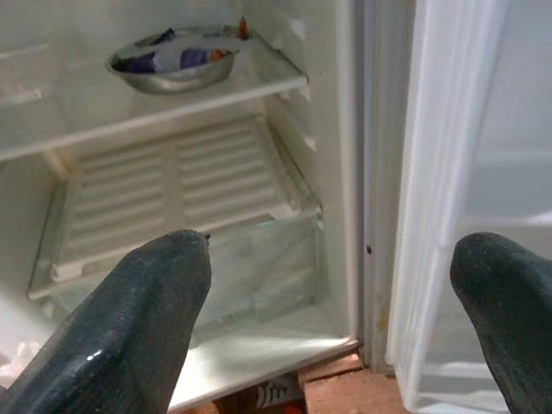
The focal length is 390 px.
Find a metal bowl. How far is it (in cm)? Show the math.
Location: (176, 61)
Endpoints: (110, 70), (240, 50)
Size in the image = sqrt((240 - 110)^2 + (70 - 50)^2) = 132 px
Physical size: about 14.1 cm
Distance = focal length * physical size / size in the image = 390 * 14.1 / 132 = 41.7 cm
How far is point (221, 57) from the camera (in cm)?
41.2
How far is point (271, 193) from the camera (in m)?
0.544
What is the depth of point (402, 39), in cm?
26.2
